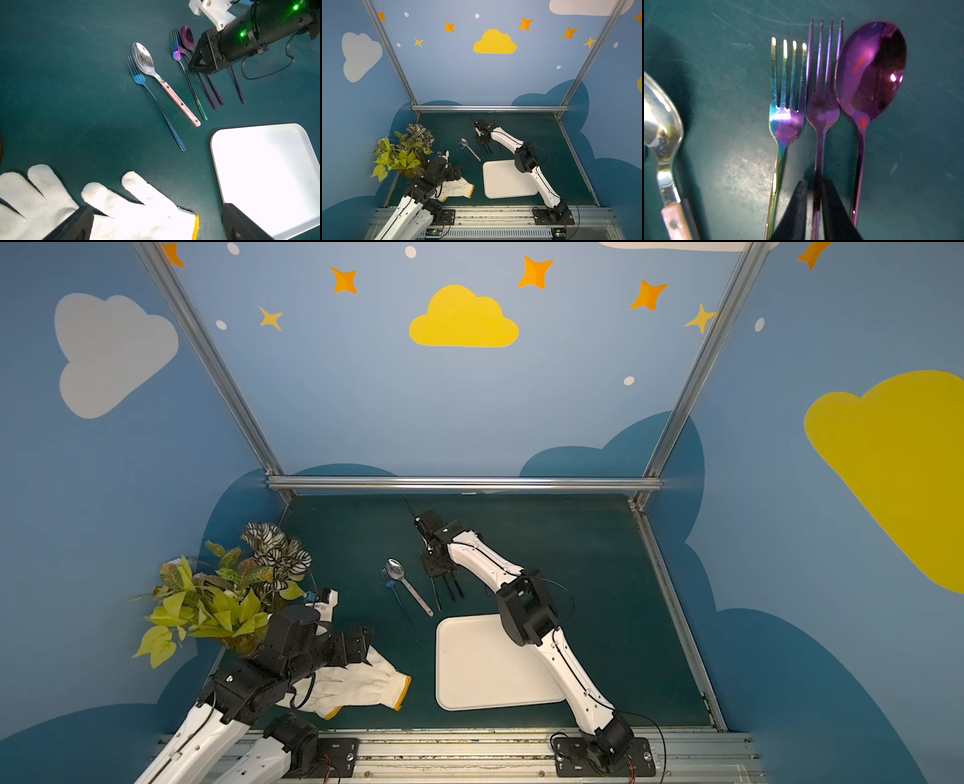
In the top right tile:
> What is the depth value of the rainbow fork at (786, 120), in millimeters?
91 millimeters
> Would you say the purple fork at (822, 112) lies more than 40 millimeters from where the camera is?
yes
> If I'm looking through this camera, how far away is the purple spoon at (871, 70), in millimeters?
79 millimeters
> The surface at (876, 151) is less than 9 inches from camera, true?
yes
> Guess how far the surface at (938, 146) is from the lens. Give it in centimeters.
9.1 centimeters
